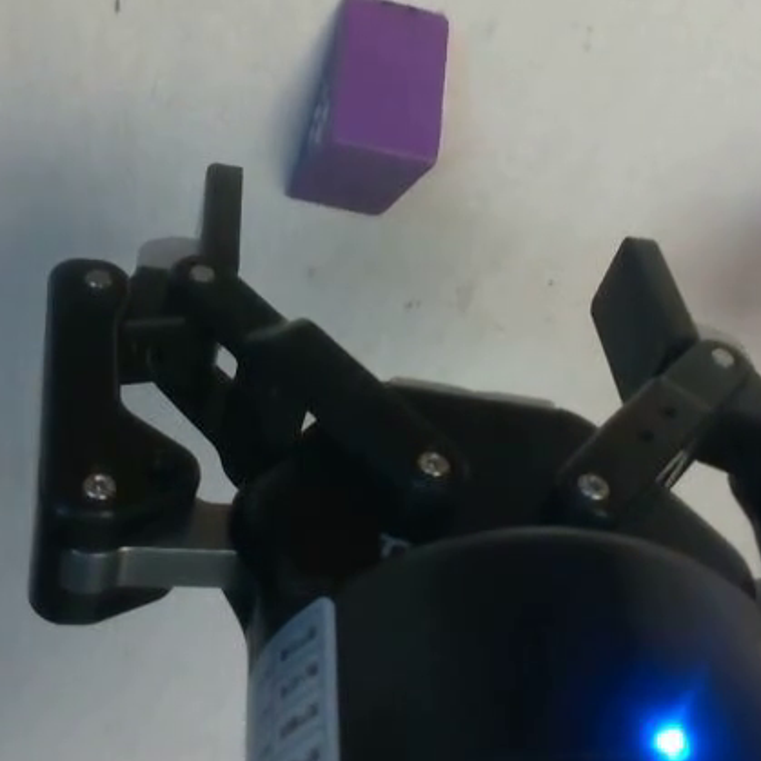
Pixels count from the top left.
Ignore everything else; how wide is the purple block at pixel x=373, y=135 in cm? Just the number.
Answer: 3.3
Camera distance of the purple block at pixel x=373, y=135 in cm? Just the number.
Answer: 27.7
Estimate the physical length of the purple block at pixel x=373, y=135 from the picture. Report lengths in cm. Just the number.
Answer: 5.6
